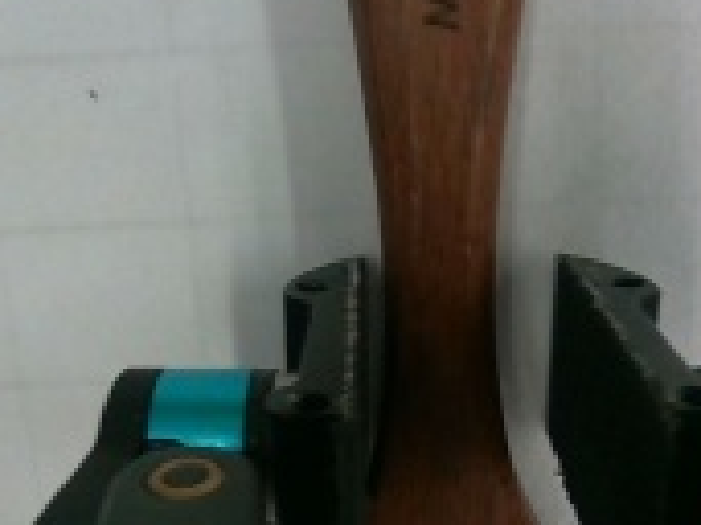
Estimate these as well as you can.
Between the surface at (x=370, y=416) and the wooden spoon located at (x=444, y=116), the distance is 0.030 m.
The segment joining the surface at (x=506, y=391) and the surface at (x=416, y=338) has a length of 0.020 m.
The depth at the wooden spoon located at (x=444, y=116) is 0.087 m.
